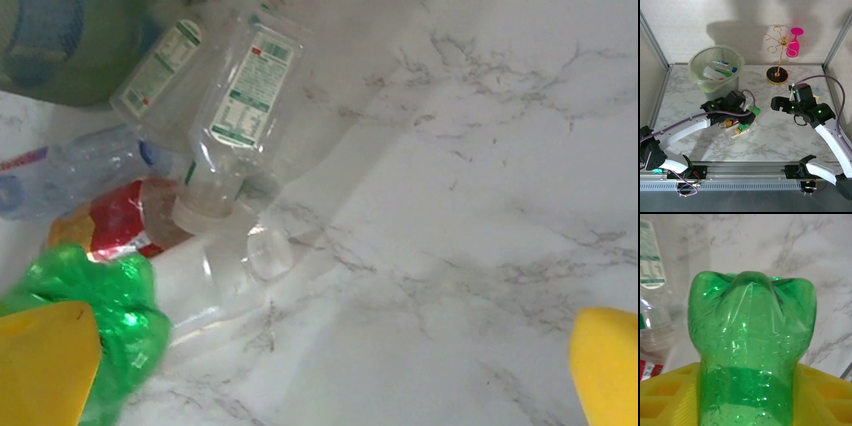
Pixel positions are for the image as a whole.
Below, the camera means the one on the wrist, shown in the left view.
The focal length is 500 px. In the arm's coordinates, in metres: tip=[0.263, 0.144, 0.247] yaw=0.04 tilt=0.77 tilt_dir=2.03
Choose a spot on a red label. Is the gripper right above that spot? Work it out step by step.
Red label: pixel (116, 216)
Spot straight below the gripper: (474, 291)
Gap right in the image ≈ -0.230 m
Gap up in the image ≈ 0.046 m
Image right, in the arm's axes = (cos(yaw), sin(yaw)) = (cos(0.04), sin(0.04)) = (0.999, 0.040)
Image up, in the arm's axes = (-sin(yaw), cos(yaw)) = (-0.040, 0.999)
Move = gap right × image right + gap up × image up = -0.230 × (0.999, 0.040) + 0.046 × (-0.040, 0.999) = (-0.232, 0.037) m
Target = tip + move = (0.263, 0.144) + (-0.232, 0.037) = (0.031, 0.181) m
Distance to move = √((-0.232)² + 0.037²) = 0.235 m
Lined up (within 0.02 m)? 0.235 ≥ 0.02, so no
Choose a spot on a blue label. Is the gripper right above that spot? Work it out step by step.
Blue label: pixel (53, 179)
Spot straight below the gripper: (474, 291)
Gap right in the image ≈ -0.310 m
Gap up in the image ≈ 0.078 m
Image right, in the arm's axes = (cos(yaw), sin(yaw)) = (cos(0.04), sin(0.04)) = (0.999, 0.040)
Image up, in the arm's axes = (-sin(yaw), cos(yaw)) = (-0.040, 0.999)
Move = gap right × image right + gap up × image up = -0.310 × (0.999, 0.040) + 0.078 × (-0.040, 0.999) = (-0.313, 0.066) m
Target = tip + move = (0.263, 0.144) + (-0.313, 0.066) = (-0.050, 0.210) m
Distance to move = √((-0.313)² + 0.066²) = 0.320 m
Lined up (within 0.02 m)? 0.320 ≥ 0.02, so no
